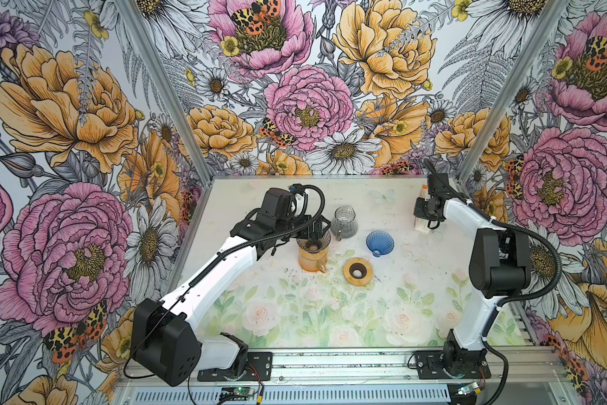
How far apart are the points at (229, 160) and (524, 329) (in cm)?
126.4
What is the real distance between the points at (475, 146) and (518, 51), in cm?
36.3
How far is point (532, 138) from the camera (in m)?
0.87
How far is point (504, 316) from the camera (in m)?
0.84
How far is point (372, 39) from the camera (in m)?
0.85
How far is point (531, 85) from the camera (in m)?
0.87
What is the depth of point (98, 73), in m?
0.67
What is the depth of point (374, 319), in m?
0.84
